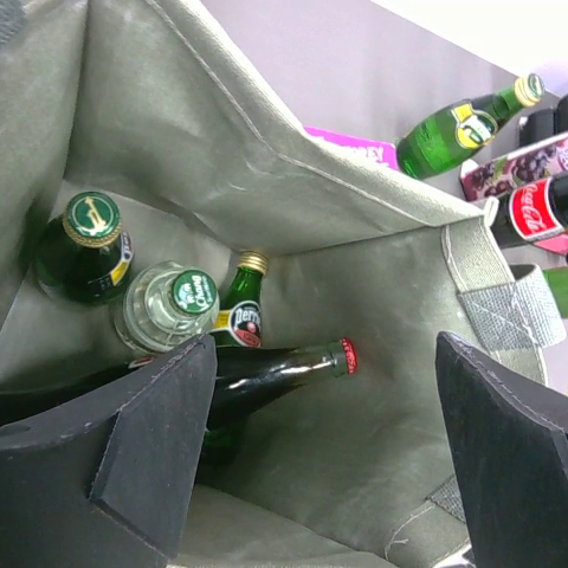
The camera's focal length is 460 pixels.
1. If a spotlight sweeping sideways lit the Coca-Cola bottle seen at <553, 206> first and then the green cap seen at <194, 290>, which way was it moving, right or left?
left
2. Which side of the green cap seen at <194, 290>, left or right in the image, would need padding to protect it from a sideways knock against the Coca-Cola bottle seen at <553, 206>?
right
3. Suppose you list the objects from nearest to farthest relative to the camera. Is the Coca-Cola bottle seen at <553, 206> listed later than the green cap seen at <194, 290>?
yes
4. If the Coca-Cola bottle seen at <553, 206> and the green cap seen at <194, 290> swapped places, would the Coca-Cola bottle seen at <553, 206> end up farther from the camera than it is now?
no
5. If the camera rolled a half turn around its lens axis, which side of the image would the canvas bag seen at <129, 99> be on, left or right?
right
